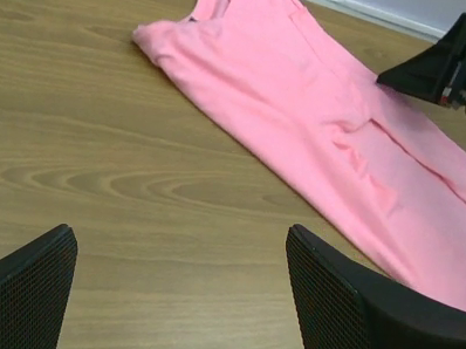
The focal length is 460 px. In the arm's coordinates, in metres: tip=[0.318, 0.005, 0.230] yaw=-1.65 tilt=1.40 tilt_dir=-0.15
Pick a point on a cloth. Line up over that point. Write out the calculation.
Cloth: at (249, 56)
Going straight down, the gripper lands at: (68, 335)
Offset right in the image ≈ 0.165 m
Offset up in the image ≈ 0.316 m
Image right, in the arm's axes = (cos(yaw), sin(yaw)) = (cos(-1.65), sin(-1.65)) = (-0.079, -0.997)
Image up, in the arm's axes = (-sin(yaw), cos(yaw)) = (0.997, -0.079)
Move = offset right × image right + offset up × image up = 0.165 × (-0.079, -0.997) + 0.316 × (0.997, -0.079) = (0.302, -0.189) m
Goal = tip + move = (0.318, 0.005) + (0.302, -0.189) = (0.620, -0.184) m
Length of the move = √(0.302² + (-0.189)²) = 0.356 m
Lined up before the move (within 0.02 m)? 0.356 ≥ 0.02, so no
